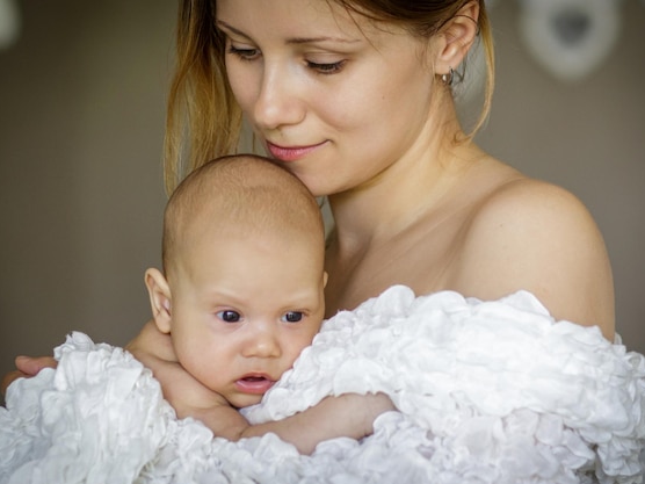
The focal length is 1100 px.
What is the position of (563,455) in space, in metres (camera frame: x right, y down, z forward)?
(0.29, 0.26, 1.35)

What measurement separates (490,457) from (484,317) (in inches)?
6.7

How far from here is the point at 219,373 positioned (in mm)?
1552

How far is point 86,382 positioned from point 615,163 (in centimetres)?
296

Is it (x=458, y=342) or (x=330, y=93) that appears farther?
(x=330, y=93)

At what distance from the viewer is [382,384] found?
1.39 metres

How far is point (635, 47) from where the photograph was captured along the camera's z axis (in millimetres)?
4056

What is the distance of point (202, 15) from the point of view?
2.02 m

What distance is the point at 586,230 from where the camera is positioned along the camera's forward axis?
1490mm

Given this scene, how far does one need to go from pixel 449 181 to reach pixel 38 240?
2464 millimetres

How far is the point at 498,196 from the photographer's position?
1.51 meters

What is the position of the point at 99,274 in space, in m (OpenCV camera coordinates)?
(-0.81, 0.12, 3.99)

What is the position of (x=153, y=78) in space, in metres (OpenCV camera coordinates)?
(-0.61, -0.59, 3.99)

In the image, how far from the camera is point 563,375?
1.32 meters

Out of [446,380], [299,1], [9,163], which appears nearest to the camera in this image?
[446,380]

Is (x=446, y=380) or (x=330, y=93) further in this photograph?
(x=330, y=93)

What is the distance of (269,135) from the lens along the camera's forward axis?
174 centimetres

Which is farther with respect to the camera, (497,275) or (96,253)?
(96,253)

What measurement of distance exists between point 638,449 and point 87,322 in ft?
9.08

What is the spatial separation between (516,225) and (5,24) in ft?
9.54

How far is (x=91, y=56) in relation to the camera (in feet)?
13.0

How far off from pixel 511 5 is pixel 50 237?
1.88 m

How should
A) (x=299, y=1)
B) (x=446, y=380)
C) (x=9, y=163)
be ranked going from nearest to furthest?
(x=446, y=380) < (x=299, y=1) < (x=9, y=163)
